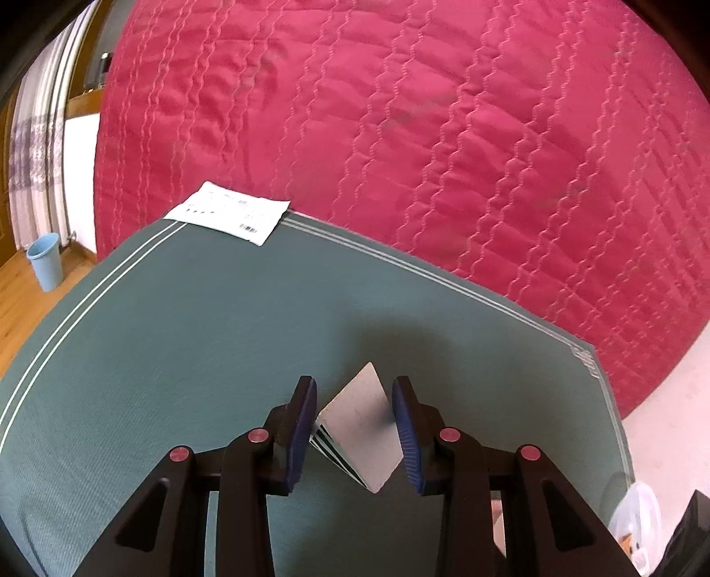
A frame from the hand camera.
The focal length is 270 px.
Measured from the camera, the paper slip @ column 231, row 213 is 0.309 meters away.
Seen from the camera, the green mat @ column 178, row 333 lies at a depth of 0.182 meters.
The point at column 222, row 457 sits 0.071 meters from the camera.
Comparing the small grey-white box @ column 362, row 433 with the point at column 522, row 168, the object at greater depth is the point at column 522, row 168.
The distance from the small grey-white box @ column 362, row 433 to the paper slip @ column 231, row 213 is 0.315 meters.
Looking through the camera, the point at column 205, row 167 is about 0.346 meters away.
